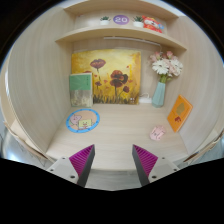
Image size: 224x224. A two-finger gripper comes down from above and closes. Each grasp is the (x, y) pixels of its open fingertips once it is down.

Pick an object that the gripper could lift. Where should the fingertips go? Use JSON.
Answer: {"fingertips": [[152, 128], [163, 137]]}

